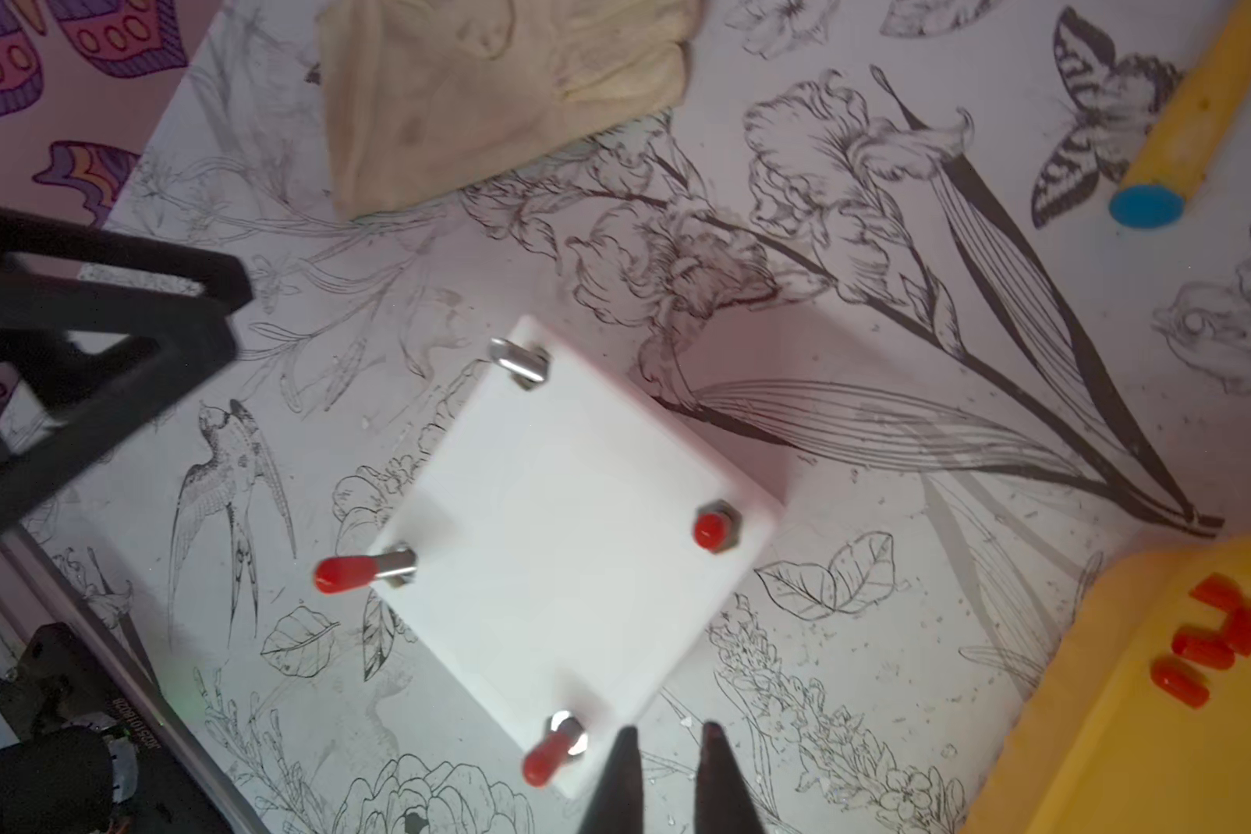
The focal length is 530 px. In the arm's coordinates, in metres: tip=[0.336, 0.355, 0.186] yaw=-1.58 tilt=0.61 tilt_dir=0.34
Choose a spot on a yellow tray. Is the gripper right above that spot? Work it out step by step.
Yellow tray: at (1146, 768)
Going straight down, the gripper lands at: (749, 607)
Error right in the picture: about 0.164 m
Error up in the picture: about -0.054 m
Picture right, in the arm's axes = (cos(yaw), sin(yaw)) = (cos(-1.58), sin(-1.58)) = (-0.009, -1.000)
Picture up, in the arm's axes = (-sin(yaw), cos(yaw)) = (1.000, -0.009)
Move = error right * picture right + error up * picture up = 0.164 * (-0.009, -1.000) + (-0.054) * (1.000, -0.009) = (-0.055, -0.164) m
Target = tip + move = (0.336, 0.355) + (-0.055, -0.164) = (0.281, 0.191) m
Distance to move = sqrt((-0.055)^2 + (-0.164)^2) = 0.173 m
Lined up (within 0.02 m)? 0.173 >= 0.02, so no
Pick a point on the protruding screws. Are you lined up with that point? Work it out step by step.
Protruding screws: at (711, 530)
Going straight down, the gripper lands at: (749, 607)
Error right in the picture: about 0.001 m
Error up in the picture: about 0.037 m
Picture right, in the arm's axes = (cos(yaw), sin(yaw)) = (cos(-1.58), sin(-1.58)) = (-0.009, -1.000)
Picture up, in the arm's axes = (-sin(yaw), cos(yaw)) = (1.000, -0.009)
Move = error right * picture right + error up * picture up = 0.001 * (-0.009, -1.000) + 0.037 * (1.000, -0.009) = (0.037, -0.001) m
Target = tip + move = (0.336, 0.355) + (0.037, -0.001) = (0.373, 0.354) m
Distance to move = sqrt(0.037^2 + (-0.001)^2) = 0.037 m
Lined up (within 0.02 m)? 0.037 >= 0.02, so no
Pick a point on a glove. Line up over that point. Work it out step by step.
Glove: at (499, 88)
Going straight down, the gripper lands at: (749, 607)
Error right in the picture: about -0.139 m
Error up in the picture: about 0.271 m
Picture right, in the arm's axes = (cos(yaw), sin(yaw)) = (cos(-1.58), sin(-1.58)) = (-0.009, -1.000)
Picture up, in the arm's axes = (-sin(yaw), cos(yaw)) = (1.000, -0.009)
Move = error right * picture right + error up * picture up = -0.139 * (-0.009, -1.000) + 0.271 * (1.000, -0.009) = (0.272, 0.137) m
Target = tip + move = (0.336, 0.355) + (0.272, 0.137) = (0.608, 0.492) m
Distance to move = sqrt(0.272^2 + 0.137^2) = 0.305 m
Lined up before the move (within 0.02 m)? 0.305 >= 0.02, so no
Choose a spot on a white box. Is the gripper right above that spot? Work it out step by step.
White box: at (579, 550)
Going straight down, the gripper lands at: (749, 607)
Error right in the picture: about -0.044 m
Error up in the picture: about 0.031 m
Picture right, in the arm's axes = (cos(yaw), sin(yaw)) = (cos(-1.58), sin(-1.58)) = (-0.009, -1.000)
Picture up, in the arm's axes = (-sin(yaw), cos(yaw)) = (1.000, -0.009)
Move = error right * picture right + error up * picture up = -0.044 * (-0.009, -1.000) + 0.031 * (1.000, -0.009) = (0.031, 0.044) m
Target = tip + move = (0.336, 0.355) + (0.031, 0.044) = (0.367, 0.399) m
Distance to move = sqrt(0.031^2 + 0.044^2) = 0.054 m
Lined up (within 0.02 m)? 0.054 >= 0.02, so no
